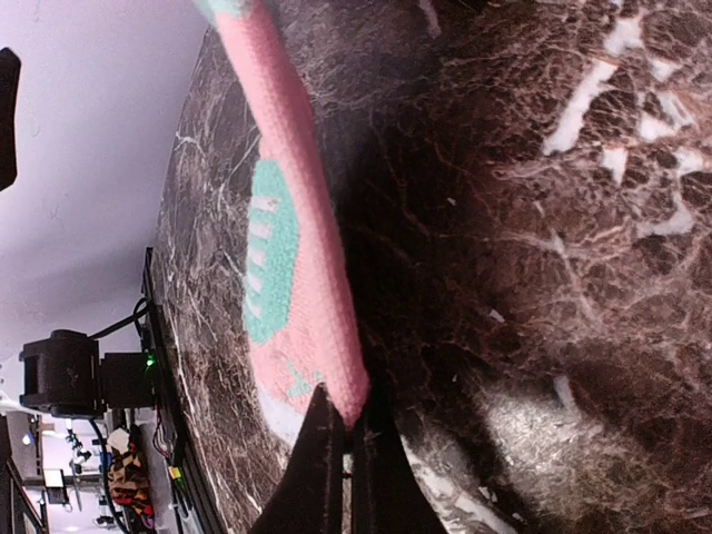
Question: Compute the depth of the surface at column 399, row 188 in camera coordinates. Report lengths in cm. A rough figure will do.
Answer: 11 cm

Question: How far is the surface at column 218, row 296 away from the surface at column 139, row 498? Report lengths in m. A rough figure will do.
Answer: 0.61 m

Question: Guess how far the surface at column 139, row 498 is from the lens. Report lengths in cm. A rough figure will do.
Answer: 55 cm

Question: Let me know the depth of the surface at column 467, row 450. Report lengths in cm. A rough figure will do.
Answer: 9 cm

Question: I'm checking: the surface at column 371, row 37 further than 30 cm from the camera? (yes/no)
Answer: no

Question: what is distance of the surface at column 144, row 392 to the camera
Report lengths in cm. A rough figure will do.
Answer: 35 cm

